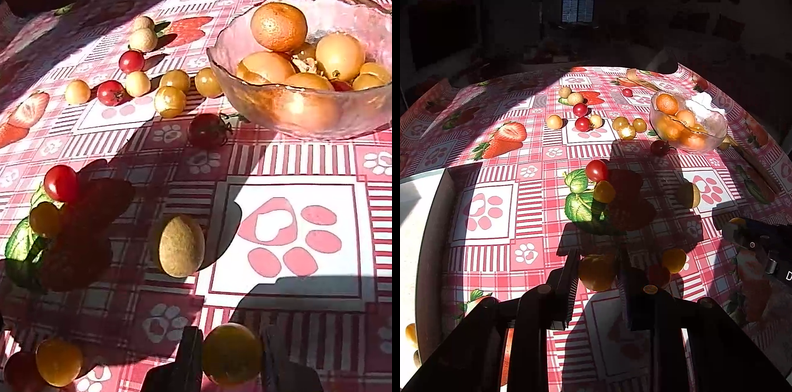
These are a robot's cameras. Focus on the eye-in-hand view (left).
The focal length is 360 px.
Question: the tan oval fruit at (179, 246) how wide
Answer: ~20 millimetres

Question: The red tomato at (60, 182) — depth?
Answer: ~193 millimetres

